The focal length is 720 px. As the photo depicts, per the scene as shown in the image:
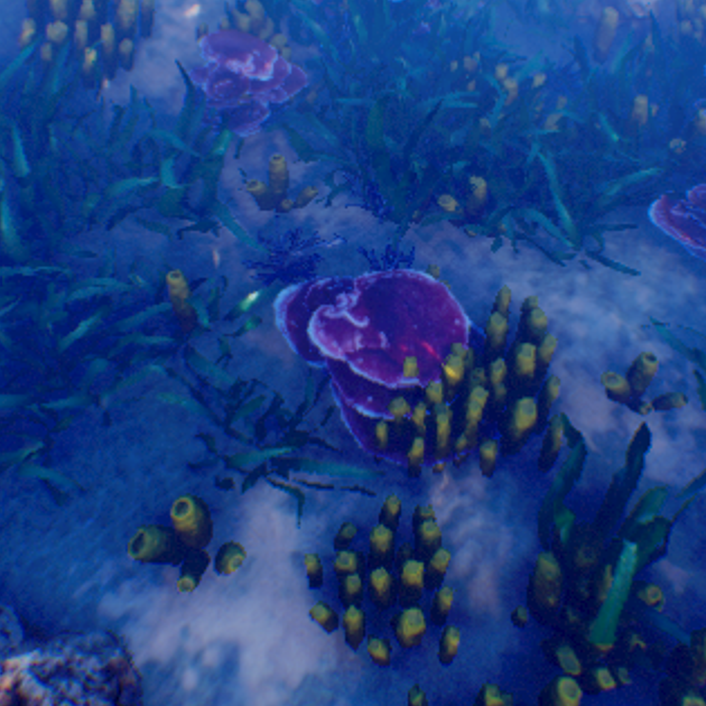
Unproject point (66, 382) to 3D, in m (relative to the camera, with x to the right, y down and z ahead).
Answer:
(-2.03, 0.16, 5.44)

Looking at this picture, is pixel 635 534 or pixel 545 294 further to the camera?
pixel 545 294

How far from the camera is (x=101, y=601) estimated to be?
15.7 feet

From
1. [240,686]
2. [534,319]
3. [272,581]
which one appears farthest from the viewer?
[534,319]

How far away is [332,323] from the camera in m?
5.08

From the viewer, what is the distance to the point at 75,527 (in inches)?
199

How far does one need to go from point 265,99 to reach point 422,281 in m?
3.10

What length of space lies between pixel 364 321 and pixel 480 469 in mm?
1297

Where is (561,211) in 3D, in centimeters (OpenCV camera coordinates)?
(181, -123, 597)

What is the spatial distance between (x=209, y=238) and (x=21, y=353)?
179 centimetres

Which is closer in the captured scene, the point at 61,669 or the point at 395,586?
the point at 61,669

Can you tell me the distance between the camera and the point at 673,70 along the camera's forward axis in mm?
7554

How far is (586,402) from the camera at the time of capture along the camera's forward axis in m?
5.53

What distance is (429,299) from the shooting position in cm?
514

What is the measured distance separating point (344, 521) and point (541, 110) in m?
4.66

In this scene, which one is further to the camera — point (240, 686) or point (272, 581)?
point (272, 581)

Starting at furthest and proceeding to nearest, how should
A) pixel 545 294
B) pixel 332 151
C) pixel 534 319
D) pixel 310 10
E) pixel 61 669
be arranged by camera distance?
pixel 310 10, pixel 332 151, pixel 545 294, pixel 534 319, pixel 61 669

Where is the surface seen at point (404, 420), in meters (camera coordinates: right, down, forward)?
(0.37, 0.43, 5.03)

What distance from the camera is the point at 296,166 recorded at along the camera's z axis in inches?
279

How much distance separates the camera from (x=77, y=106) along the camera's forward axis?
6915 millimetres

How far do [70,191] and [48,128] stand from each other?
2.18ft

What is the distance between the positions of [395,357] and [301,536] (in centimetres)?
130

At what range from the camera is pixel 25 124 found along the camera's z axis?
20.7 ft
